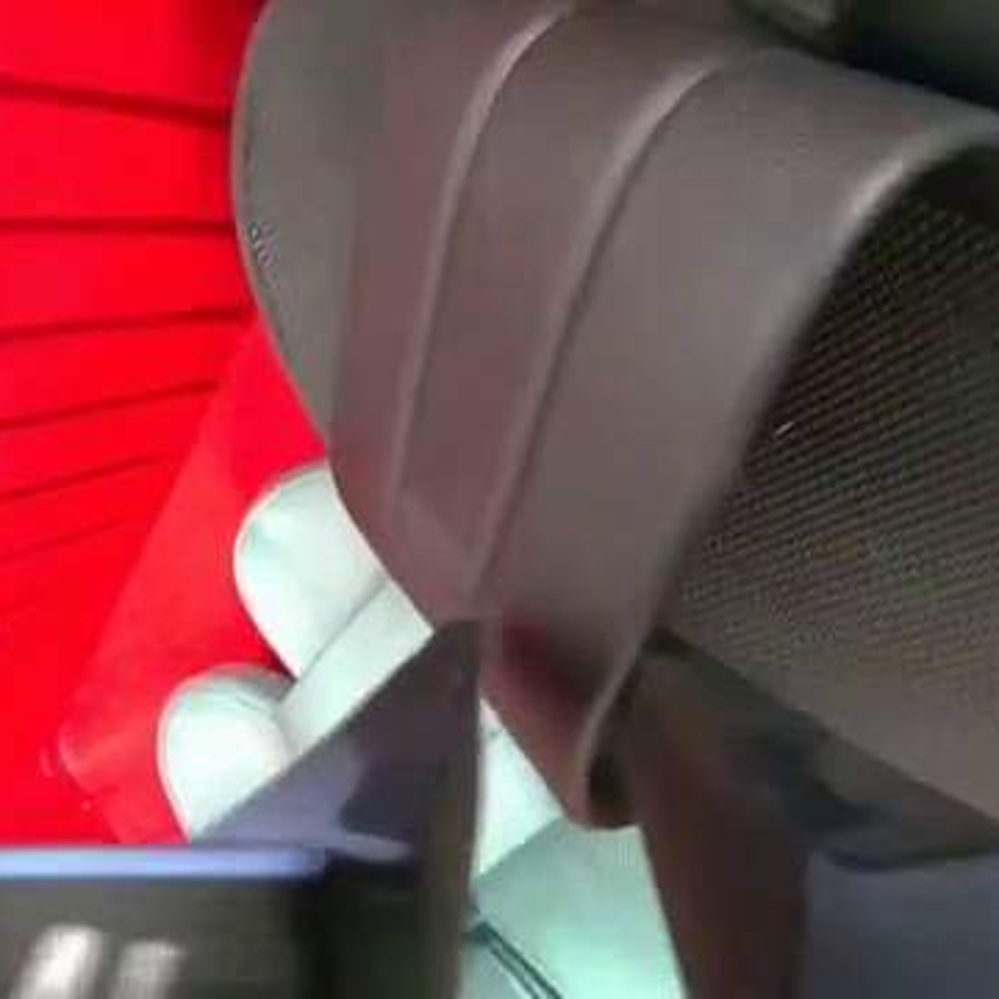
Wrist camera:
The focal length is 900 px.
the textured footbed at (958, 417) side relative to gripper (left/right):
right
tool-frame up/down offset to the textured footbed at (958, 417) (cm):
3 up
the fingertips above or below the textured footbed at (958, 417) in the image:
below
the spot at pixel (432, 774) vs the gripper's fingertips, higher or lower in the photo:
lower
